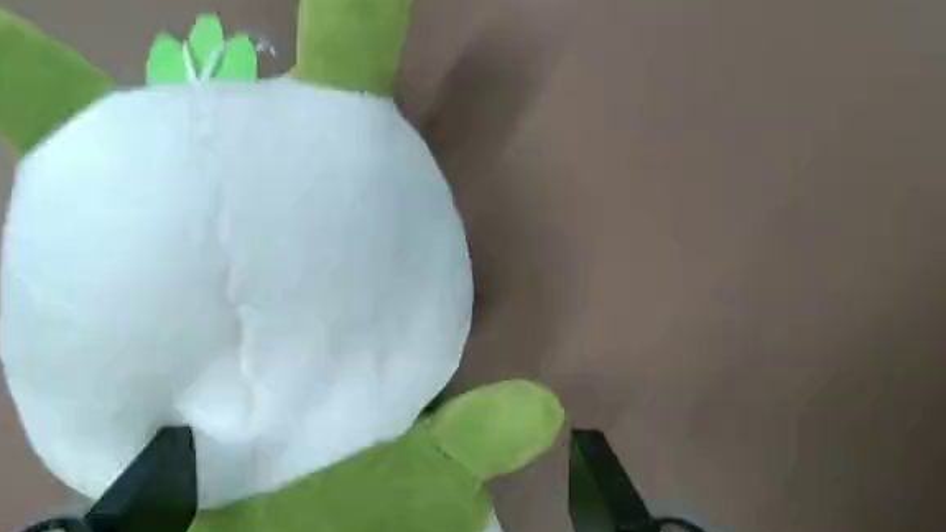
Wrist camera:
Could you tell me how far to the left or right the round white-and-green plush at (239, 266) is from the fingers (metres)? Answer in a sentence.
Taken left-right from the claw, the round white-and-green plush at (239, 266) is located 0.034 metres to the left.
